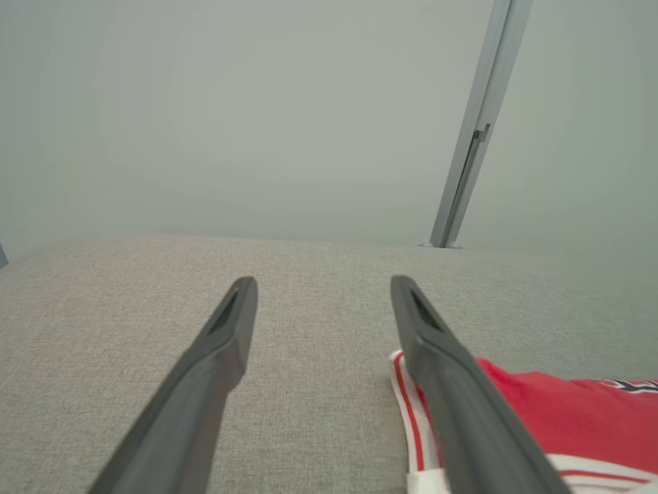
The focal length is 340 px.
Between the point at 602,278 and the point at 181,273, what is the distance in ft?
1.67

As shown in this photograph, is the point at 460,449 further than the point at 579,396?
No

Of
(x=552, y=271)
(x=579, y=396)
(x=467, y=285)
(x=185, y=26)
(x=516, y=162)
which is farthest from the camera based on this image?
(x=516, y=162)

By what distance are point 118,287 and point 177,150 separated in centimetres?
41.7

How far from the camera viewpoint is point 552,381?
23.9 cm

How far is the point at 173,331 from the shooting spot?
0.26 meters

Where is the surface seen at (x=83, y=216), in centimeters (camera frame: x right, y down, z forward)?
(-51.1, -6.4, 69.4)

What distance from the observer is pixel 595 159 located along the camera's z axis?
2.342 ft

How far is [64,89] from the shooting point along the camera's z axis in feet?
1.93

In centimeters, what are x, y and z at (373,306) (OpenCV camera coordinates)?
(4.2, 5.5, 31.0)

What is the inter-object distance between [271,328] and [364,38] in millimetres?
548

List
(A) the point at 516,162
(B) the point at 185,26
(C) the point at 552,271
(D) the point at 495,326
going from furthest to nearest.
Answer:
(A) the point at 516,162 > (B) the point at 185,26 > (C) the point at 552,271 > (D) the point at 495,326

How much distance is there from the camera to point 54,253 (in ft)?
1.24

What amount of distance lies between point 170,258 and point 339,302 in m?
0.20

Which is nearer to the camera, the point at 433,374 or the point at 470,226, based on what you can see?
the point at 433,374

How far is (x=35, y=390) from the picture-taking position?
20.6 centimetres

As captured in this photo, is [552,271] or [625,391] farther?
[552,271]

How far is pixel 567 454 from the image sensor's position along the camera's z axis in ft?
0.61

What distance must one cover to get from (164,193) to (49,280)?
0.40 metres

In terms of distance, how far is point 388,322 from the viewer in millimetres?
290

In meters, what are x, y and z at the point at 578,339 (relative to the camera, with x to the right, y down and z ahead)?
(0.226, 0.083, 0.291)

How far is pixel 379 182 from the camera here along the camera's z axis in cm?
70.9

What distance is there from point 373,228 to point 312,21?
40.5 centimetres
